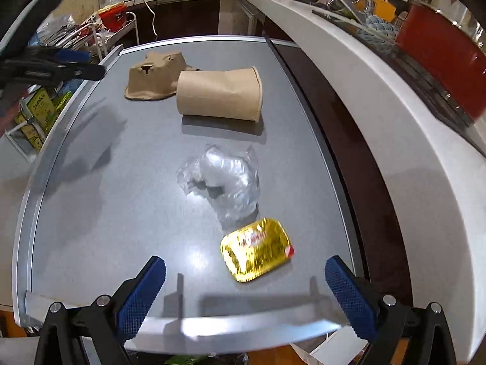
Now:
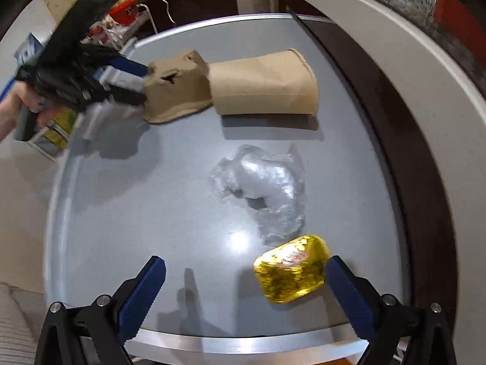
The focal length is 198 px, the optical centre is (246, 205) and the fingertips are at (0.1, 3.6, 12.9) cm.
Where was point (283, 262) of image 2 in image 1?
[245, 242]
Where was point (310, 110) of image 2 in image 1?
[253, 117]
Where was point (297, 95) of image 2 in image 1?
[244, 104]
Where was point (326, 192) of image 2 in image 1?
[276, 182]
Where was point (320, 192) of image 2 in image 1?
[271, 182]
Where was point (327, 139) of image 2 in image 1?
[276, 140]
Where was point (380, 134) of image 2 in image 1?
[327, 137]
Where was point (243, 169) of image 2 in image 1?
[207, 159]
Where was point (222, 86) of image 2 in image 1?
[186, 89]
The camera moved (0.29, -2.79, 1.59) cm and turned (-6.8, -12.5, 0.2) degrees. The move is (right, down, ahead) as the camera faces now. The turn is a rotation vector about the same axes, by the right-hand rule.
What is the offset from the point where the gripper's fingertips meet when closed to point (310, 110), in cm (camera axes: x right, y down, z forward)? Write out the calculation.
Match in image 1: (253, 117)
Lens distortion: too large to triangulate
Depth by eye ~ 12.6 cm
Right of the camera ~ 4.7 cm
Down from the camera ~ -6.9 cm
Offset = (right, down, depth) - fingertips = (4.7, -6.9, 12.6) - (0.1, 3.6, 12.9) = (4.6, -10.5, -0.3) cm
If I closed now, would that point be between the fingertips? no
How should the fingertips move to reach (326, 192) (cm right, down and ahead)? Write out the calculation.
Match in image 1: (276, 182)
Lens distortion: small
Without the rotation = (276, 182) rotated by (6.8, 12.5, -0.2) degrees = (324, 155)
Parallax in y = 155 - 192 = -37 px
Pixels from centre = 155 - 205 = -50 px
Depth = (focal length * move down - pixels from centre * move ahead) / parallax = (198 * (-2.79) - (-50) * 1.59) / (-37) = (-552.42 - (-79.5)) / (-37) = -472.92 / (-37) = 12.8 cm
Right of the camera ~ 5.5 cm
Down from the camera ~ -0.9 cm
Offset = (right, down, depth) - fingertips = (5.5, -0.9, 12.8) - (0.1, 3.6, 12.9) = (5.4, -4.5, -0.1) cm
If I closed now, would that point be between the fingertips? no
